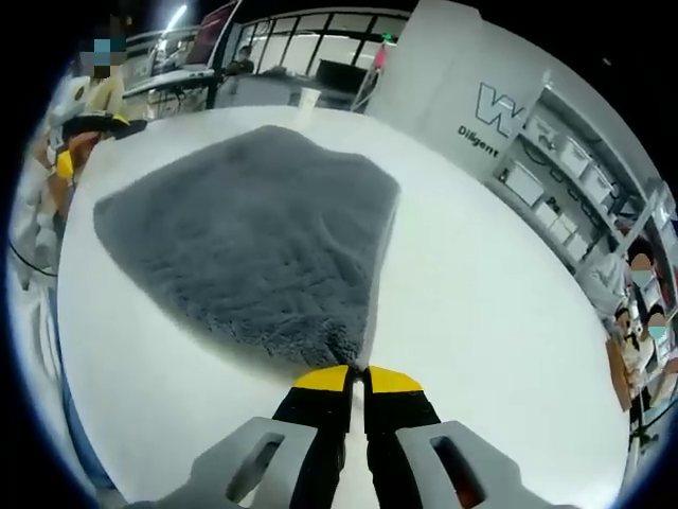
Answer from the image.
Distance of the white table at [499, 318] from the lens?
about 25.0 cm
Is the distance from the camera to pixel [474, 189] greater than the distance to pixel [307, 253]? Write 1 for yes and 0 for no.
1
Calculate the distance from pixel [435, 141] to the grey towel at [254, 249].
about 269.5 cm
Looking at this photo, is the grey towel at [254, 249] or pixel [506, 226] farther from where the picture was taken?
pixel [506, 226]
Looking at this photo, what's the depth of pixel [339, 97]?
about 205.3 cm
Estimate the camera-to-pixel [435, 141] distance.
about 220.9 cm
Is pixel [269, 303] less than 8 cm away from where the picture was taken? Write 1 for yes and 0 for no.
0
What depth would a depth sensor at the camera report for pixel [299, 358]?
about 12.9 cm
